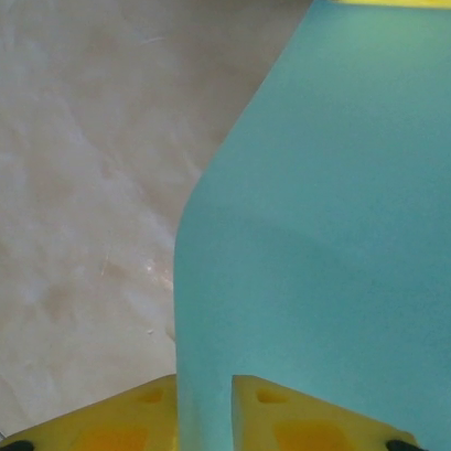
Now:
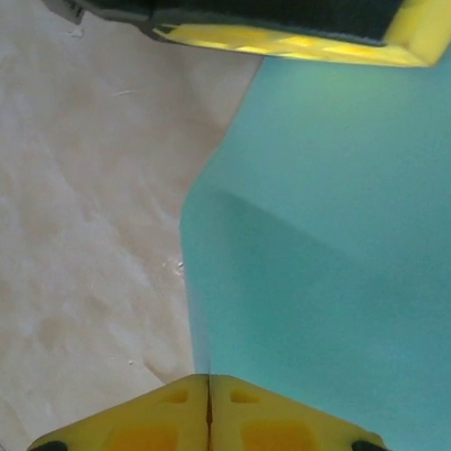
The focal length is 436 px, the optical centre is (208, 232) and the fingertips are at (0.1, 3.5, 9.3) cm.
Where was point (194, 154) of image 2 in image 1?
[234, 105]
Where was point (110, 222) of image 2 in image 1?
[133, 179]
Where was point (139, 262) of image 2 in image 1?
[165, 223]
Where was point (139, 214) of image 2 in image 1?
[167, 170]
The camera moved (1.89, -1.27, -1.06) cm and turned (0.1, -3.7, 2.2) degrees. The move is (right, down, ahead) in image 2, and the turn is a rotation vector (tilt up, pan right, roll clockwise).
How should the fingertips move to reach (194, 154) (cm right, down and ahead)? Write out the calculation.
Same point in image 1: (234, 105)
Lens distortion: small
Without the rotation = (234, 105) rotated by (-0.1, 3.7, -2.2) degrees = (257, 104)
Parallax in x = 257 − 194 = 63 px
Pixels from centre = 257 − 208 = 49 px
Depth = (focal length × move right − pixels from centre × move ahead) ÷ parallax = (436 × 1.89 − 49 × (-1.06)) ÷ 63 = (824.04 − (-51.94)) ÷ 63 = 875.98 ÷ 63 = 13.9 cm
Right of the camera = (x − centre x) × depth ÷ focal length = (194 − 208) × 13.9 ÷ 436 = -0.4 cm
Down from the camera = (y − centre y) × depth ÷ focal length = (154 − 232) × 13.9 ÷ 436 = -2.5 cm
Offset = (right, down, depth) − fingertips = (-0.4, -2.5, 13.9) − (0.1, 3.5, 9.3) = (-0.5, -6.0, 4.6) cm
Between the fingers? no
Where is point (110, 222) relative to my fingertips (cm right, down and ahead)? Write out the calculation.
Same point in image 1: (133, 179)
Lens distortion: small
Without the rotation = (133, 179) rotated by (-0.1, 3.7, -2.2) degrees = (160, 183)
Parallax in x = 160 − 110 = 50 px
Pixels from centre = 160 − 208 = -48 px
Depth = (focal length × move right − pixels from centre × move ahead) ÷ parallax = (436 × 1.89 − (-48) × (-1.06)) ÷ 50 = (824.04 − 50.88) ÷ 50 = 773.16 ÷ 50 = 15.5 cm
Right of the camera = (x − centre x) × depth ÷ focal length = (110 − 208) × 15.5 ÷ 436 = -3.5 cm
Down from the camera = (y − centre y) × depth ÷ focal length = (222 − 232) × 15.5 ÷ 436 = -0.4 cm
Offset = (right, down, depth) − fingertips = (-3.5, -0.4, 15.5) − (0.1, 3.5, 9.3) = (-3.6, -3.9, 6.2) cm
Between the fingers? no
